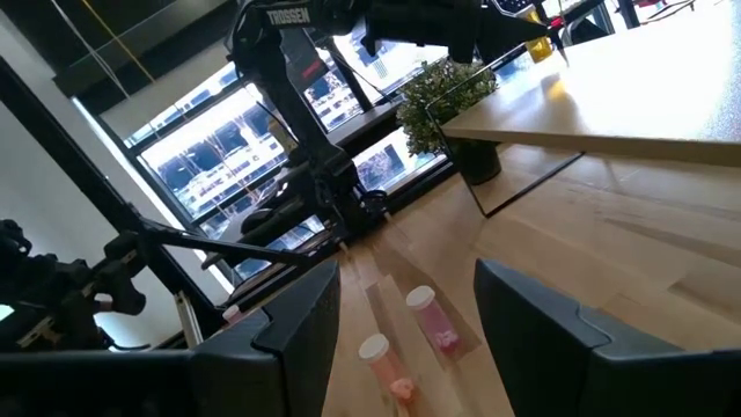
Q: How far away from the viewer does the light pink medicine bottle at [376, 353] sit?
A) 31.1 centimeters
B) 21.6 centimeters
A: A
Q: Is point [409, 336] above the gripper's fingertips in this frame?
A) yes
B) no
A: B
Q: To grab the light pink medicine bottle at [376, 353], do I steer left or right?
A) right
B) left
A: B
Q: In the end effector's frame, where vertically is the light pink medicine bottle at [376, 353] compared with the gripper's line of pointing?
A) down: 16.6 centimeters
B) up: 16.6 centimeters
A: A
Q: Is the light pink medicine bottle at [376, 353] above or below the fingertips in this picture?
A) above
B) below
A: B
